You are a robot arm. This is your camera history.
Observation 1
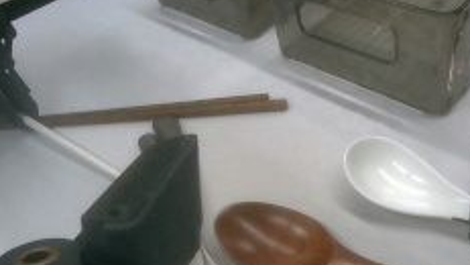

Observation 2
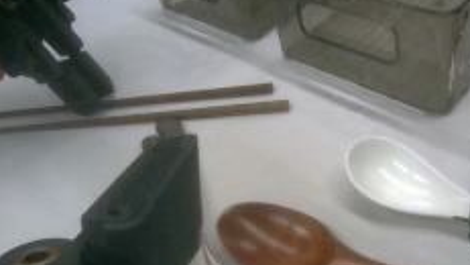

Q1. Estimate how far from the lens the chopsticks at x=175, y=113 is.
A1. Approx. 338 mm.

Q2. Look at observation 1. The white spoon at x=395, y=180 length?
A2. Approx. 68 mm.

